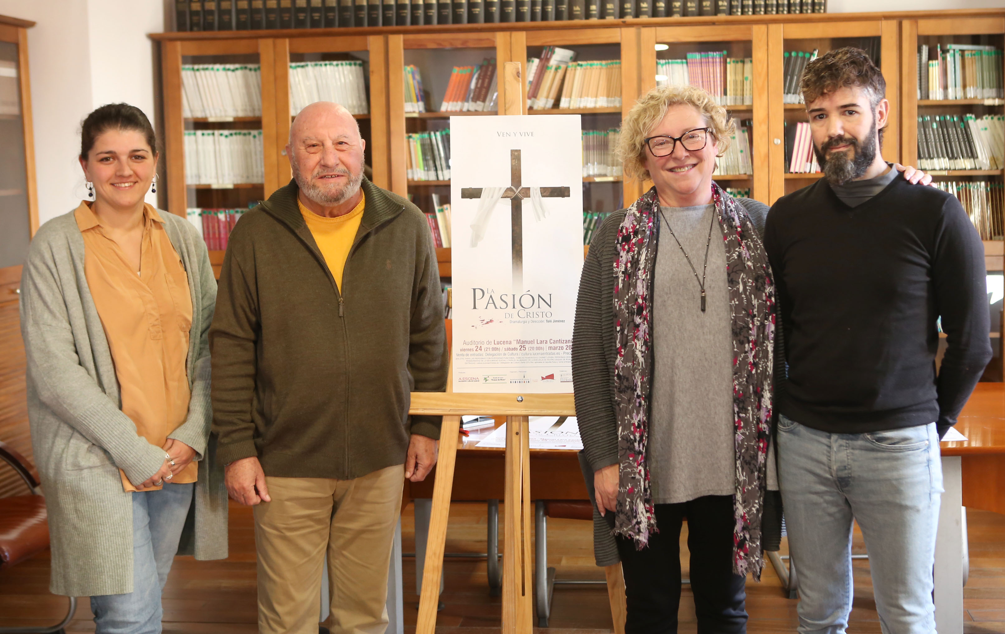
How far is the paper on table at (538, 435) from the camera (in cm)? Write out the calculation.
Edges: (476, 444), (583, 447)
Physical size ≈ 34.6 cm
Size in pixels = √((583 − 476)² + (447 − 444)²) = 107 px
Focal length ≈ 810 px
Distance = focal length × physical size / size in pixels = 810 × 34.6 / 107 = 261.9 cm
